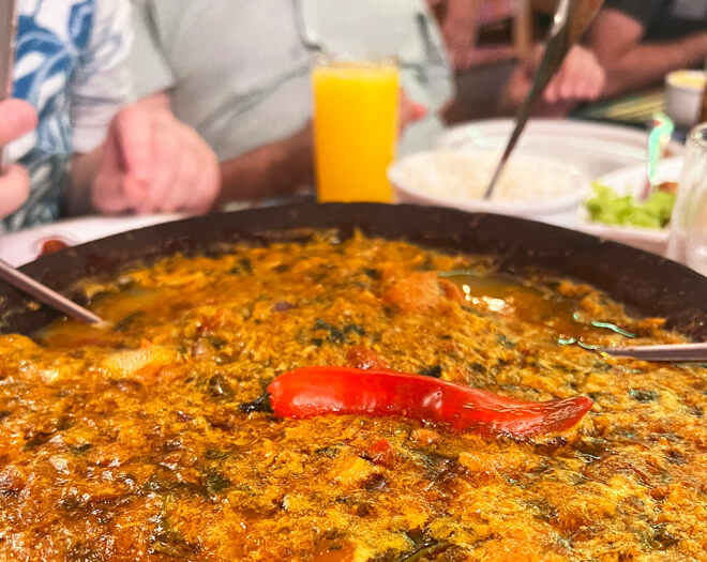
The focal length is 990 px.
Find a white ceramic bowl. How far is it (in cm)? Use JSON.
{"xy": [474, 176], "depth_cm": 81.2}
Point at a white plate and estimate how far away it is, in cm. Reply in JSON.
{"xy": [561, 142], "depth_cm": 98.8}
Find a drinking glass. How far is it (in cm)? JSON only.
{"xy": [355, 127], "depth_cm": 88.0}
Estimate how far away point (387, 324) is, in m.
0.590
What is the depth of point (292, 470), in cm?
51.0
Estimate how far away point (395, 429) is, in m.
0.531
